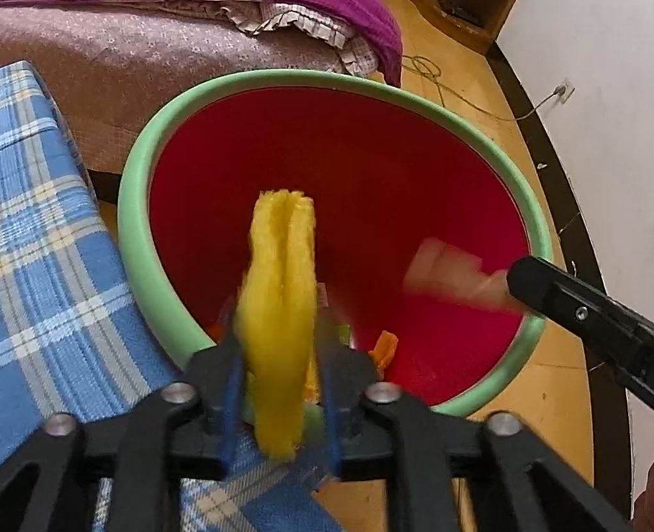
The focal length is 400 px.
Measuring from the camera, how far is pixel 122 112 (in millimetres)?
524

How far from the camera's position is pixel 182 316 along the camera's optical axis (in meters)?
0.14

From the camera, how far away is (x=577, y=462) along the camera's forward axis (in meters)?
0.79

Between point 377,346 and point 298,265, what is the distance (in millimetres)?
288

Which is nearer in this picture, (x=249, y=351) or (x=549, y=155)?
(x=249, y=351)

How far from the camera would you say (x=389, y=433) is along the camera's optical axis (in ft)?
0.25

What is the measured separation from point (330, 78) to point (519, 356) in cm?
22.0

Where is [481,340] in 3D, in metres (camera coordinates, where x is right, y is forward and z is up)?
(0.097, 0.232, -0.048)

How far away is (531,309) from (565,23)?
174.4cm

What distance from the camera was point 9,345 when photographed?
13.8cm

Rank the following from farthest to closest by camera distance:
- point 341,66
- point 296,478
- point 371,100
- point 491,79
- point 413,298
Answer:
point 491,79 → point 341,66 → point 413,298 → point 371,100 → point 296,478

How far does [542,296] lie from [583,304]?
0.067 feet

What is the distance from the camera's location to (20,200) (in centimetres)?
17.6

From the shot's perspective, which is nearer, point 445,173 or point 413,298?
point 445,173

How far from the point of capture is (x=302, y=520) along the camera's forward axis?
0.14 metres

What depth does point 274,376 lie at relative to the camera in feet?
0.32

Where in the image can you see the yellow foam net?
(279,305)

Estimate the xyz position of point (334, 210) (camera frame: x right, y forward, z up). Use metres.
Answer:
(0.007, 0.357, 0.050)
